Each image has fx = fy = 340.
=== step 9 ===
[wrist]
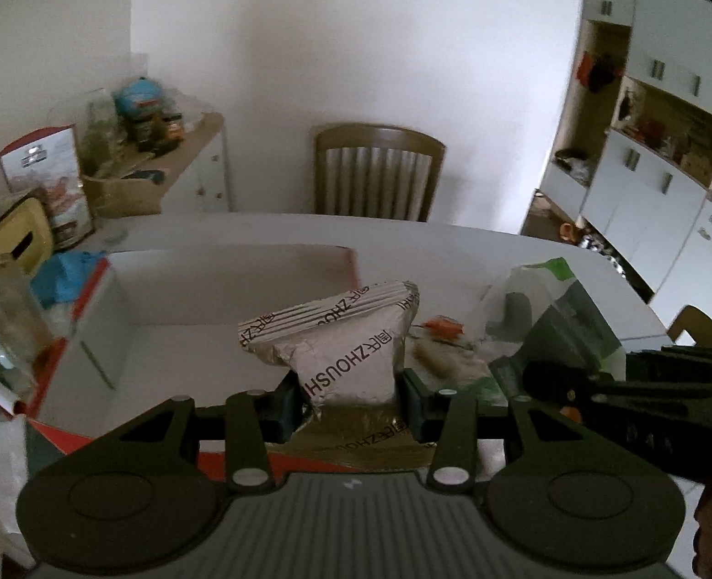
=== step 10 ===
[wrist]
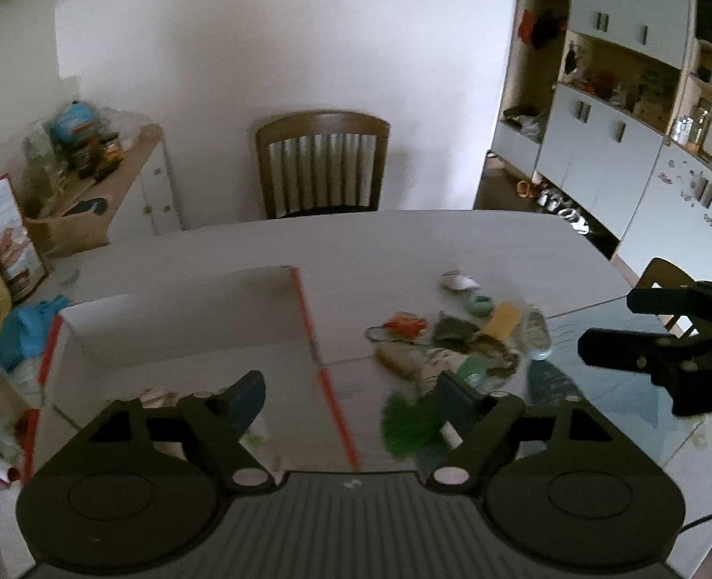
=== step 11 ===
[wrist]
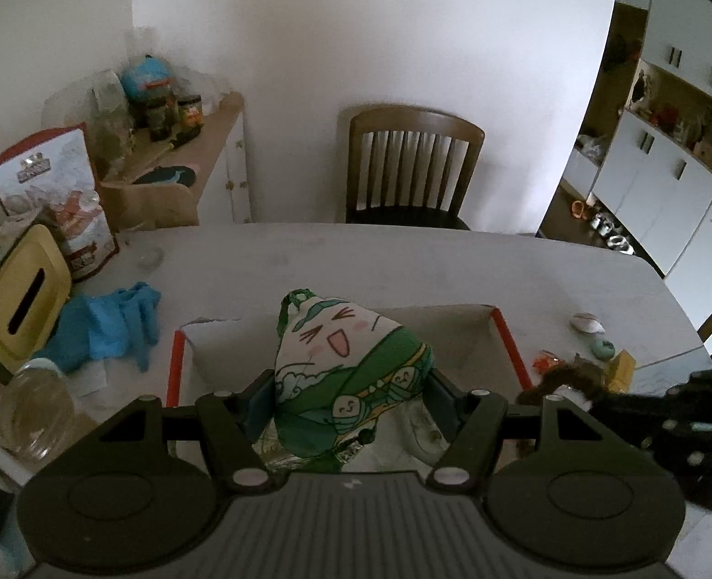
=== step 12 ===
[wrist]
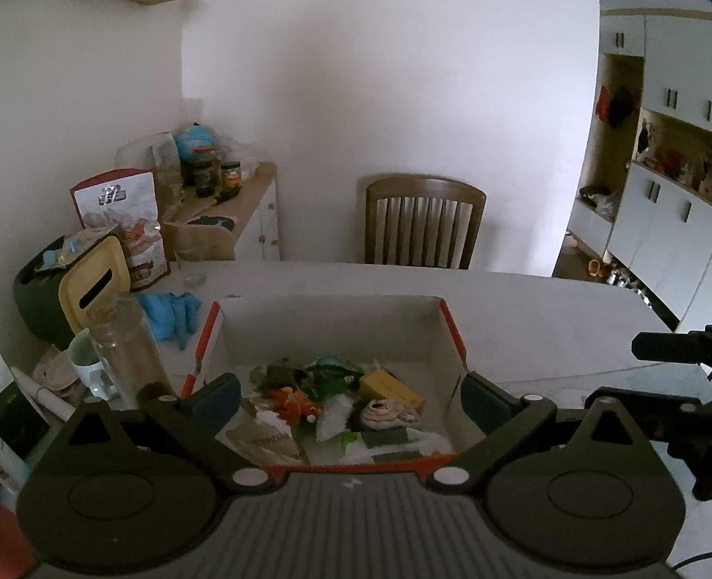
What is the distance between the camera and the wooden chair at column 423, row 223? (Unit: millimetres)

Around 1245 millimetres

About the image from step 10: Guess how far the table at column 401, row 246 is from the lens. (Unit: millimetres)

Around 538 millimetres

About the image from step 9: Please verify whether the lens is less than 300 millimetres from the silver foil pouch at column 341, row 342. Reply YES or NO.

YES

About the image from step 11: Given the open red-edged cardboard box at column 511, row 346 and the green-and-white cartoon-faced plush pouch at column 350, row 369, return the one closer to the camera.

The green-and-white cartoon-faced plush pouch

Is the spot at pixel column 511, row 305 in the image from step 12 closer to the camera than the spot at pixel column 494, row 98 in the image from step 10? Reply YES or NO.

YES

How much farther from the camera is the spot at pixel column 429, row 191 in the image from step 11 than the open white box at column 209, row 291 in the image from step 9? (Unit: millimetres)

791 millimetres

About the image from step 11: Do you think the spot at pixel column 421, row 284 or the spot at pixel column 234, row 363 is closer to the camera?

The spot at pixel column 234, row 363

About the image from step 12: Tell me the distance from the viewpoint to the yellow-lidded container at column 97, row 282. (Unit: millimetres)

Around 422 millimetres

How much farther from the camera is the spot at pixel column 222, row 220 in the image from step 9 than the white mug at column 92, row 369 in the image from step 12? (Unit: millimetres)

254 millimetres

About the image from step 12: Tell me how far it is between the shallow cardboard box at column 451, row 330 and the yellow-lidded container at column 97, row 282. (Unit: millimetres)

Around 514 millimetres

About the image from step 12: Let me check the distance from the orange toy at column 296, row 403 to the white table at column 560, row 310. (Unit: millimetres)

Around 523 millimetres

